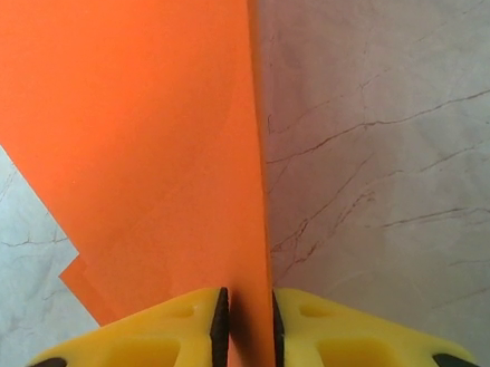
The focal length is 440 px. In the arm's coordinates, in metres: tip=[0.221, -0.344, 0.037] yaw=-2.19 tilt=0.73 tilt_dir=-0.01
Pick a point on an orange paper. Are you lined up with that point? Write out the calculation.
Orange paper: pixel (85, 7)
Going straight down, the gripper lands at: (247, 311)
Error right in the picture: about -0.047 m
Error up in the picture: about 0.077 m
Picture right, in the arm's axes = (cos(yaw), sin(yaw)) = (cos(-2.19), sin(-2.19)) = (-0.580, -0.814)
Picture up, in the arm's axes = (-sin(yaw), cos(yaw)) = (0.814, -0.580)
Move = error right * picture right + error up * picture up = -0.047 * (-0.580, -0.814) + 0.077 * (0.814, -0.580) = (0.090, -0.006) m
Target = tip + move = (0.221, -0.344) + (0.090, -0.006) = (0.311, -0.350) m
Length of the move = sqrt(0.090^2 + (-0.006)^2) = 0.090 m
Lined up (within 0.02 m)? 0.090 >= 0.02, so no
